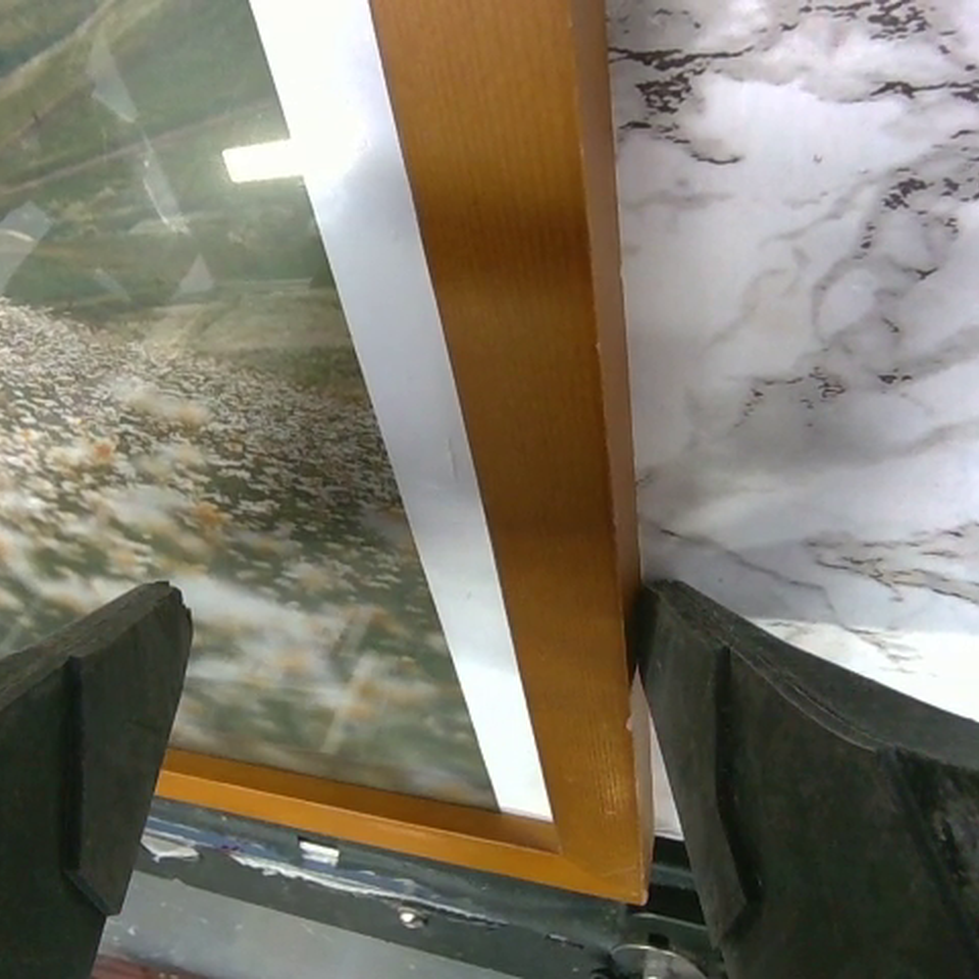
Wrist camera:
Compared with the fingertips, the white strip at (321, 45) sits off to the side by 0.8 cm left.
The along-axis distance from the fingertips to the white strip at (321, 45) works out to 2.3 cm.
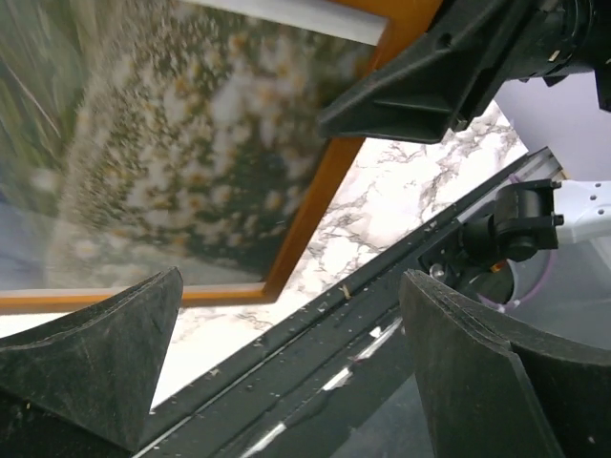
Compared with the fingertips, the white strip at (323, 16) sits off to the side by 1.4 cm right.
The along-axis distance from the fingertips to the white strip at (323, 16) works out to 11.4 cm.
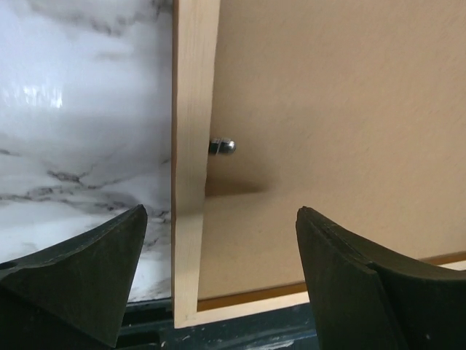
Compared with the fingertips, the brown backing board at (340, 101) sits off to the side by 6.5 cm right.
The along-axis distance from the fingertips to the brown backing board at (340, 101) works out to 5.3 cm.
